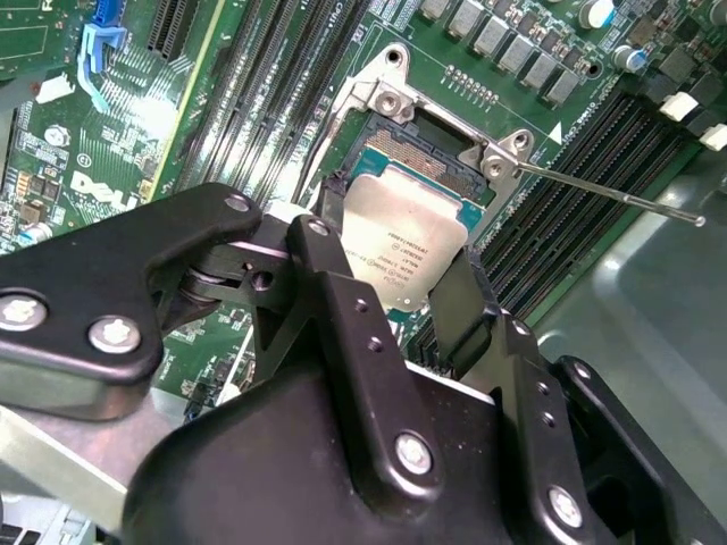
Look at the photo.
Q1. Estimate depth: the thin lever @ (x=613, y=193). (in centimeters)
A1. 12.4 centimeters

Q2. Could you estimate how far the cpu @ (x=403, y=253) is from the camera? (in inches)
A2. 5.9 inches

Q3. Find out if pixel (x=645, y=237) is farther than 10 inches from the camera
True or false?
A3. false

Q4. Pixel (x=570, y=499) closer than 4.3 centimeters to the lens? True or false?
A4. false

